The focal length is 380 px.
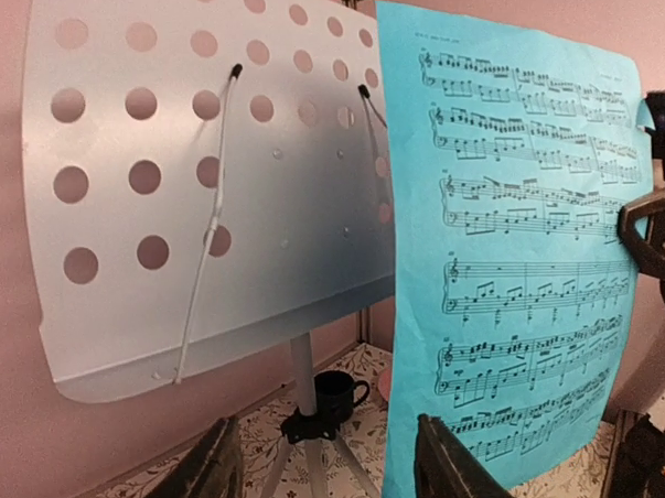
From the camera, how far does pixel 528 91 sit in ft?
0.593

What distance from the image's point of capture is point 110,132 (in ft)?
0.562

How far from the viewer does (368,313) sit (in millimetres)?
1070

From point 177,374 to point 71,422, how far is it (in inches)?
21.39

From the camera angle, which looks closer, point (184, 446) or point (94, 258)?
point (94, 258)

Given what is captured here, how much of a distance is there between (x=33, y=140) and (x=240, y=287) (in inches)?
6.03

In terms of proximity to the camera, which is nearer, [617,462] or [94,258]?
[94,258]

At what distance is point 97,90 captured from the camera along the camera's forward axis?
0.533 ft

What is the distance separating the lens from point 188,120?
0.205 metres

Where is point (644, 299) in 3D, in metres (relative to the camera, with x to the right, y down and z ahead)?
(0.620, 0.101, 0.566)

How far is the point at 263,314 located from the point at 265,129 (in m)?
0.126

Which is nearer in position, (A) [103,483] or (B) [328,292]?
(B) [328,292]

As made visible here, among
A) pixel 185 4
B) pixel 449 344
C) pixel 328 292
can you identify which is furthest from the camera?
pixel 328 292

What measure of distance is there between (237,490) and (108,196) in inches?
6.22

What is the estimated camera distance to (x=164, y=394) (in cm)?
64.9

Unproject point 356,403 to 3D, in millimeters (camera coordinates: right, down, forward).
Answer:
(53, 334, 766)

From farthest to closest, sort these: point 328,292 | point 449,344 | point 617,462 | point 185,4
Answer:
point 617,462
point 328,292
point 185,4
point 449,344

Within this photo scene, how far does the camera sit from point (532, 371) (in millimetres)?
182

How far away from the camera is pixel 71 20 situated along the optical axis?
0.144m

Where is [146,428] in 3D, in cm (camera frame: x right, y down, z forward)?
(-36.4, 35.2, 61.9)

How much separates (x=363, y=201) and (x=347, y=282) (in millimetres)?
71

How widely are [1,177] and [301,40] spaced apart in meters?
0.470

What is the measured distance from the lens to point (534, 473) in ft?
0.647
